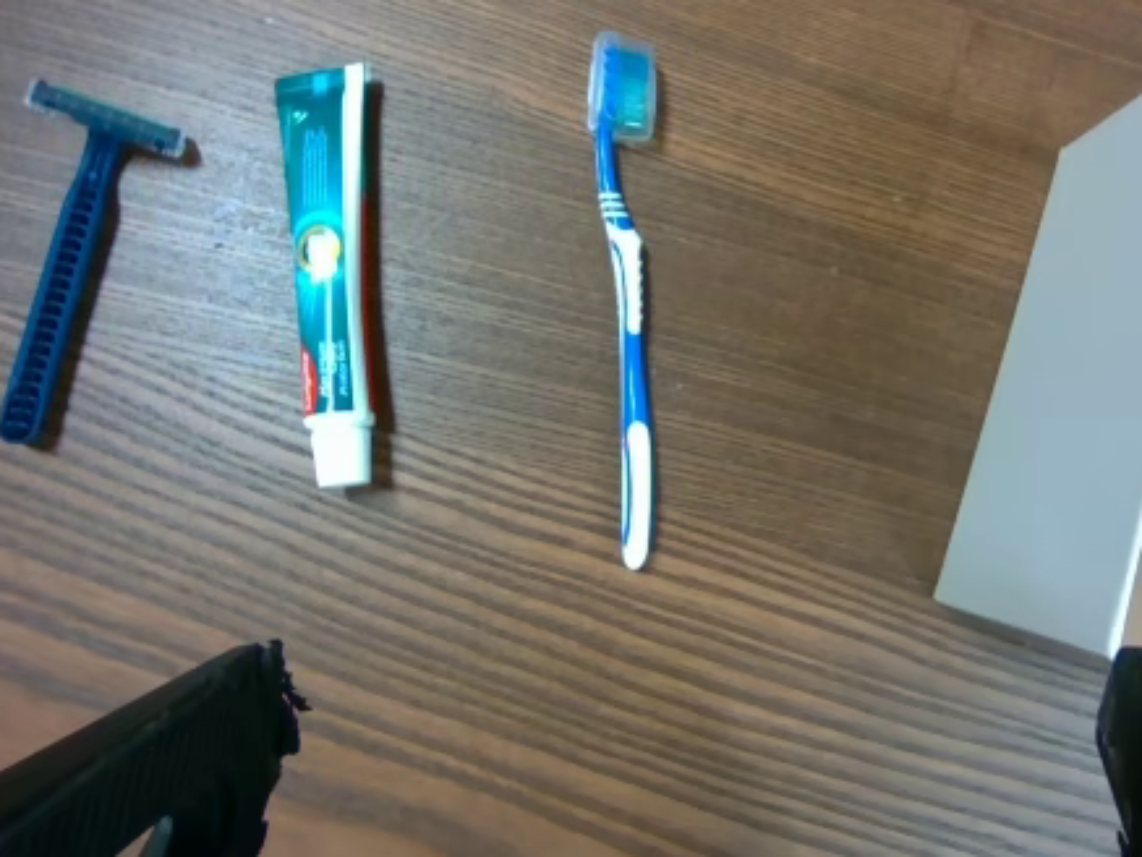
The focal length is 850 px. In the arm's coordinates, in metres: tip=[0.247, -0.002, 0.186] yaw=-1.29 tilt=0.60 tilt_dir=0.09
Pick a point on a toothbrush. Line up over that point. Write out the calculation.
Toothbrush: at (628, 293)
Spot straight below the gripper: (618, 563)
Offset right in the picture ~ 0.002 m
Offset up in the picture ~ 0.092 m
Picture right, in the arm's axes = (cos(yaw), sin(yaw)) = (cos(-1.29), sin(-1.29)) = (0.277, -0.961)
Picture up, in the arm's axes = (-sin(yaw), cos(yaw)) = (0.961, 0.277)
Move = offset right * picture right + offset up * picture up = 0.002 * (0.277, -0.961) + 0.092 * (0.961, 0.277) = (0.089, 0.024) m
New position = tip + move = (0.247, -0.002) + (0.089, 0.024) = (0.336, 0.022) m
Distance to move = sqrt(0.089**2 + 0.024**2) = 0.092 m
Lined up before the move (within 0.02 m)? 0.092 >= 0.02, so no
